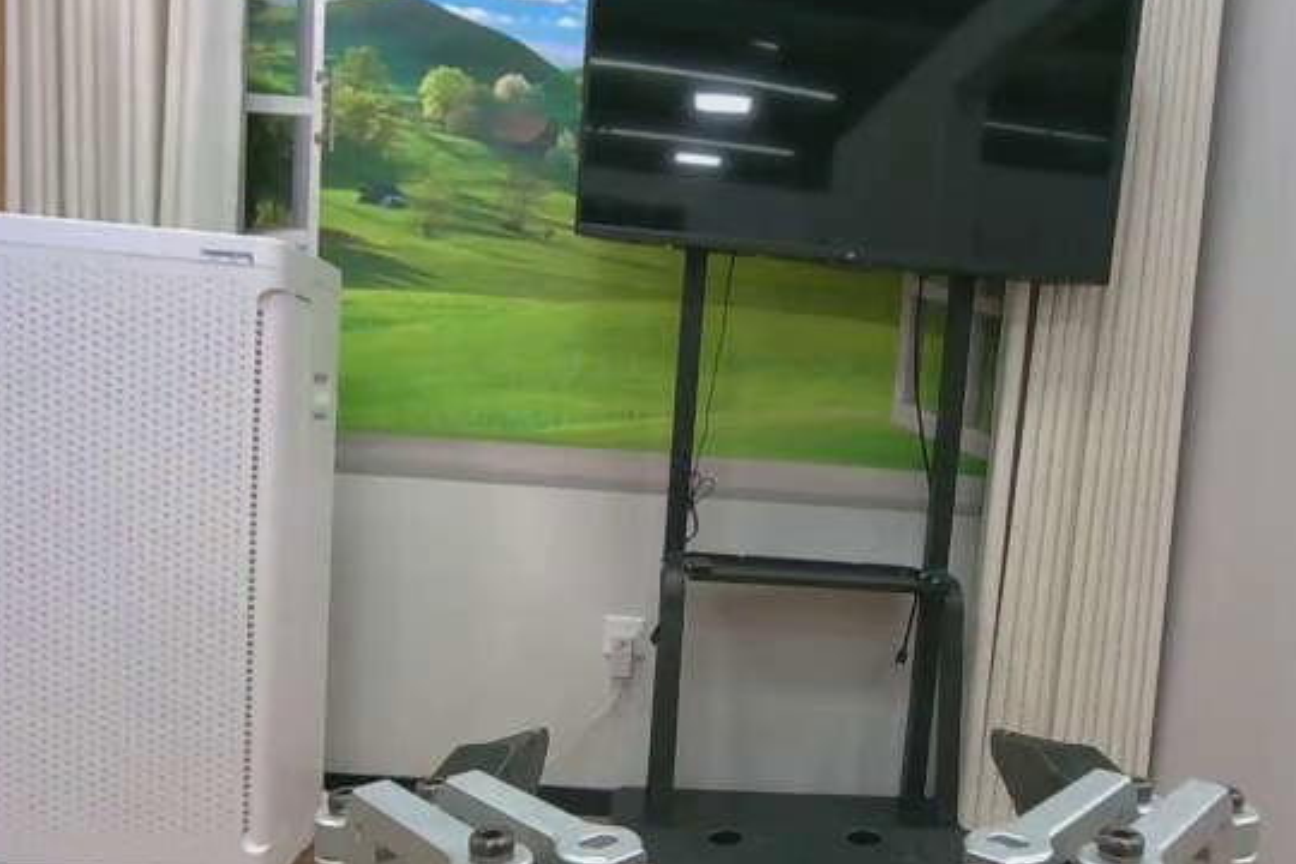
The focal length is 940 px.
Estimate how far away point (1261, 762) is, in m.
1.616
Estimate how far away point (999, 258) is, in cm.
167.6
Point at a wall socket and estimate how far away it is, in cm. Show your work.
Pixel: (622, 627)
Endpoints: (624, 615), (624, 680)
Size in the image = 680 − 615 = 65 px
Physical size ≈ 13.3 cm
Distance from the camera = focal length × physical size / size in the image = 940 × 13.3 / 65 = 192.3 cm
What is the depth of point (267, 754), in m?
1.439
